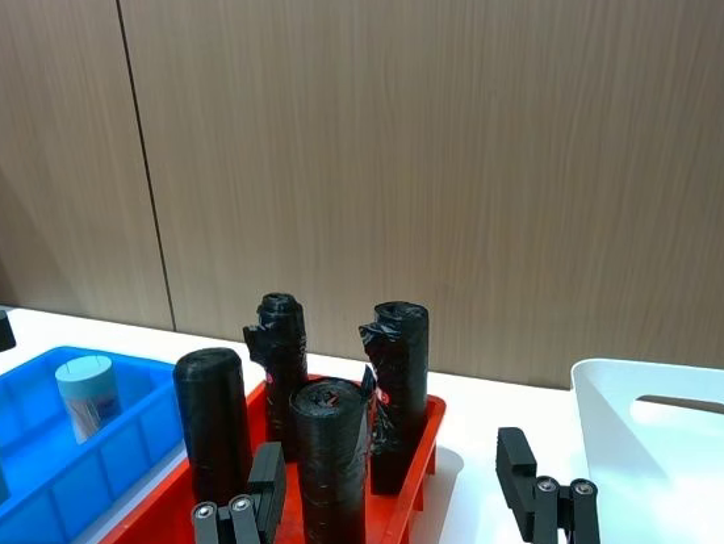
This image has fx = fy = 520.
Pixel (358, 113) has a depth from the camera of 23 in.
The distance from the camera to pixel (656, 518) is 16 in.
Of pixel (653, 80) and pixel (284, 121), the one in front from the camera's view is pixel (653, 80).
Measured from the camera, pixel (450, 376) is 25 in away.
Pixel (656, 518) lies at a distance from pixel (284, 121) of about 21 in.
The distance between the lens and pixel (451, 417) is 22 in.
